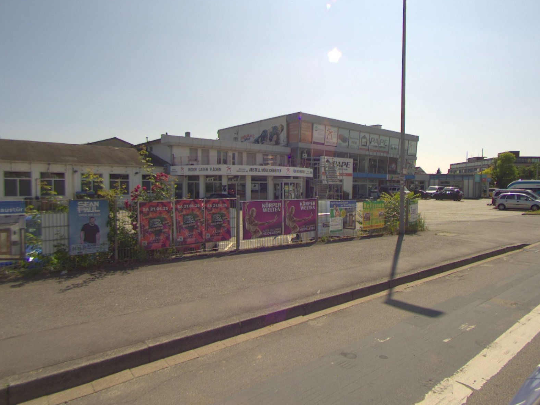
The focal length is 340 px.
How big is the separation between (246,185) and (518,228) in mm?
21708

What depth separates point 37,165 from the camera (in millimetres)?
27268

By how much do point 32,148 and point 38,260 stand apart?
106 ft

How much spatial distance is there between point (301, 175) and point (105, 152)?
20.2 meters

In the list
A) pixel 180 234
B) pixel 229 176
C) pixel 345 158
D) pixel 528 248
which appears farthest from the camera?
pixel 345 158

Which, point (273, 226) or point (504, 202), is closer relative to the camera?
point (273, 226)

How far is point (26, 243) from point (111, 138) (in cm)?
5975

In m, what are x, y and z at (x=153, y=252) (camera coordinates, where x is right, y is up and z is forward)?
(-2.32, -0.96, 6.87)

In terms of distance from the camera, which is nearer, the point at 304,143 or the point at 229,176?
the point at 229,176

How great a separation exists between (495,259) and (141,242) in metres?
8.13

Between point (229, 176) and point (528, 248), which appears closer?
point (528, 248)

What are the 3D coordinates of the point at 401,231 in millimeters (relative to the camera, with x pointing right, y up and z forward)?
(4436, -943, 11429)

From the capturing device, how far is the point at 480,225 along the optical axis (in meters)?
15.8

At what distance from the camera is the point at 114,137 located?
59.2 metres

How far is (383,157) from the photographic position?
5859cm

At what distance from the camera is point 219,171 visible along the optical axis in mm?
30720

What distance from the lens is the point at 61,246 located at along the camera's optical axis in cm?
533

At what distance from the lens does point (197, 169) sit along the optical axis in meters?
31.1

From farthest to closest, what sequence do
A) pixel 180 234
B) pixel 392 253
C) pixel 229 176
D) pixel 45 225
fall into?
pixel 229 176 > pixel 392 253 > pixel 180 234 > pixel 45 225

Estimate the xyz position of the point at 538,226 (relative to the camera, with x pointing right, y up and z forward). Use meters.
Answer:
(13.02, -1.12, 16.32)

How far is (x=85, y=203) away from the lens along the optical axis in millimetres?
5605

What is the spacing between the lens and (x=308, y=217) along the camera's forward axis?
8839 mm

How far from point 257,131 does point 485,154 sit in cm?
4662
